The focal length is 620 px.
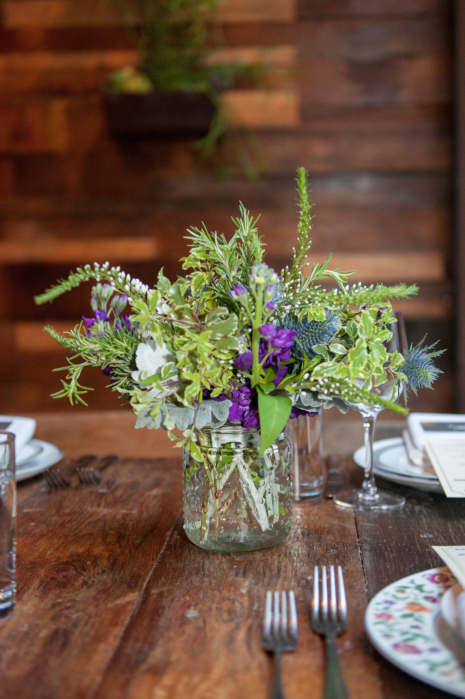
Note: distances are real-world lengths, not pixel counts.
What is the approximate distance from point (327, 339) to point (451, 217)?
1823 mm

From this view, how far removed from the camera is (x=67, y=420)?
1.42 meters

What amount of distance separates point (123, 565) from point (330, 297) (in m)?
0.37

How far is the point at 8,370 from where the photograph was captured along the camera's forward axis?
245 centimetres

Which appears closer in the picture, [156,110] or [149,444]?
[149,444]

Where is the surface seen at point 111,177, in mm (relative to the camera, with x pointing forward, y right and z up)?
(2330, -458, 649)

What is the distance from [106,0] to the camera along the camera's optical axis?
2.26m

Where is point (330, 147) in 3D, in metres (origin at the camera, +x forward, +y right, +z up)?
(2.28, 0.36, 0.74)

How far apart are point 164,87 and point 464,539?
187 centimetres

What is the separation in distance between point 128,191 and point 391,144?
0.99 m

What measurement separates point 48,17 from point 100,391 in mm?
1420

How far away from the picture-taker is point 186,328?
64cm

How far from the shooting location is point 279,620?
540mm

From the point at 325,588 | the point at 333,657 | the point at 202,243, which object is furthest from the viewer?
the point at 202,243

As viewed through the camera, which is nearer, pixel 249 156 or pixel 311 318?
pixel 311 318

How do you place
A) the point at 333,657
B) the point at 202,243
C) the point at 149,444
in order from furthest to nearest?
the point at 149,444, the point at 202,243, the point at 333,657

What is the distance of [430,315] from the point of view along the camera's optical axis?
232 centimetres

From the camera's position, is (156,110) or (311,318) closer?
(311,318)

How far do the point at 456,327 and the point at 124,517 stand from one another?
178 cm

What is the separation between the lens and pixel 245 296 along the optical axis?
60 centimetres

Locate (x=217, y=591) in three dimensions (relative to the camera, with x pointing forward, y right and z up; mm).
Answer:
(613, -15, -241)

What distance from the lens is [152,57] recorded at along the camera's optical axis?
7.09 ft

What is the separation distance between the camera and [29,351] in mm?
2430
